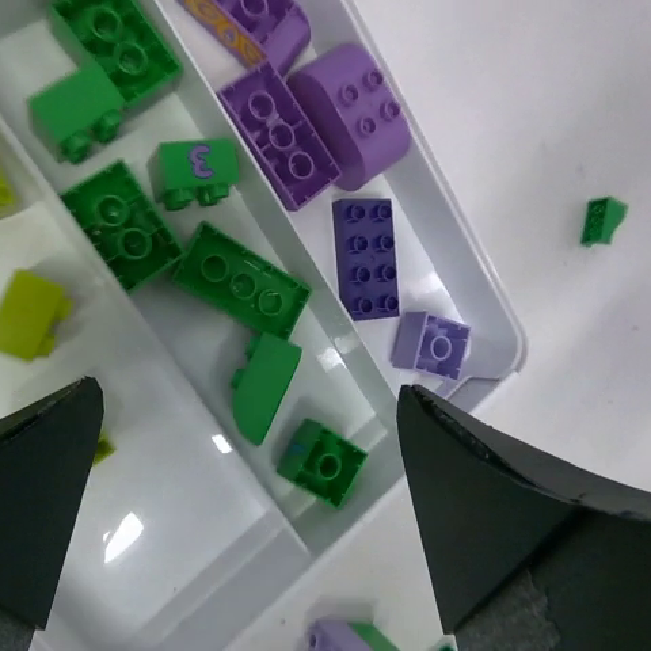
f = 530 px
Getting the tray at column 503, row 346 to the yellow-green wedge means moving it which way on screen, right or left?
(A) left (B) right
(A)
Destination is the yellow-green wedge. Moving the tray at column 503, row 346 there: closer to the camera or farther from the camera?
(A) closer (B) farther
(A)
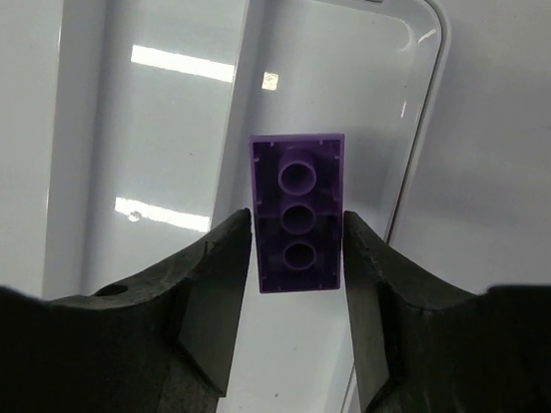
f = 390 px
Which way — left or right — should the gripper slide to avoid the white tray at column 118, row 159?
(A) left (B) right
(B)
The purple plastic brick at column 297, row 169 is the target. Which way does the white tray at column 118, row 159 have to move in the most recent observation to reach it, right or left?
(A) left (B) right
(B)
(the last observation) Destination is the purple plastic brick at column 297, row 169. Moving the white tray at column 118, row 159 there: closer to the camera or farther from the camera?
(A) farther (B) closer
(B)
